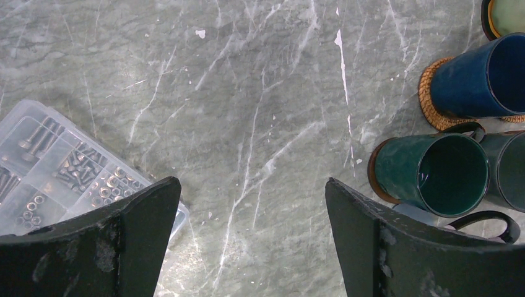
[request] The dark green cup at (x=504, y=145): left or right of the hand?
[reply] Right
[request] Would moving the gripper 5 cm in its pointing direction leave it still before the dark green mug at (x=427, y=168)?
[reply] Yep
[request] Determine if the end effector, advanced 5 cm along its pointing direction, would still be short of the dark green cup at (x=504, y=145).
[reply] Yep
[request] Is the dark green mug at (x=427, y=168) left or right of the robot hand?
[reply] Right
